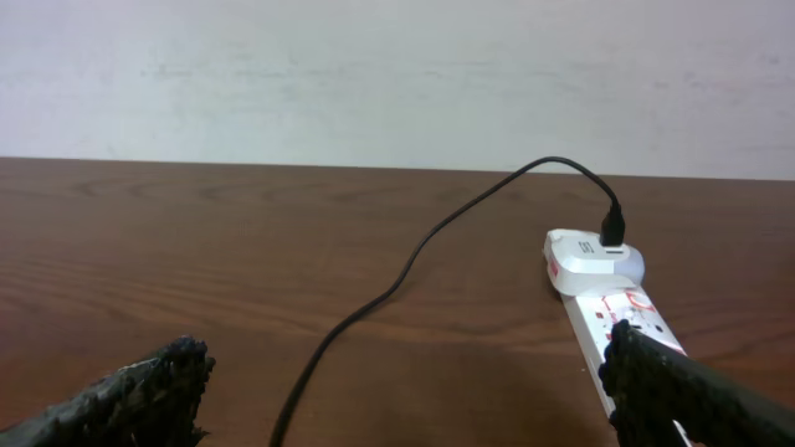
Q1. Along the line the hand is pointing, how far ahead of the fingertips does the white adaptor located at (594,272) lie? Reply in plain English.
A1. The white adaptor located at (594,272) is 198 millimetres ahead.

Q2. Relative to where the hand is now, is the white adaptor located at (594,272) left or right? Reply in plain English.
A2. I'd say right.

